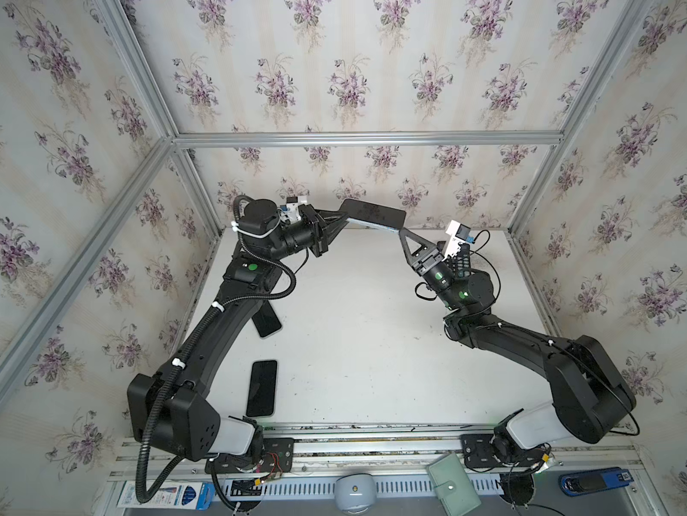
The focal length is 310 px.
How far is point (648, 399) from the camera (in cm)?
73.1
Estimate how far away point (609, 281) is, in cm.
85.4
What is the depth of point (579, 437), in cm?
46.1
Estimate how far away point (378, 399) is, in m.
0.836
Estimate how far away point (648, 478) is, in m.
0.724
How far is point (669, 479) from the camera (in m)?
0.681
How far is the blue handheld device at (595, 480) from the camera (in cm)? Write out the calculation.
Actual size ≈ 16.0 cm
Opposite edges: (558, 486), (632, 473)
Size in pixels = sqrt((632 - 558)^2 + (486 - 473)^2) = 75 px
Distance from the camera = focal length * actual size / size in pixels = 310 * 16.0 / 75 = 66.1 cm
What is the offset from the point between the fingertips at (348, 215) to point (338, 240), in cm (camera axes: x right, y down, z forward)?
-2.0, 5.6, -1.4
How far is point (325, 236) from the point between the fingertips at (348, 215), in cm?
8.3
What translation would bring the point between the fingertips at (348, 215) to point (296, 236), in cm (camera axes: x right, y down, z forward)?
-9.8, 5.2, -7.3
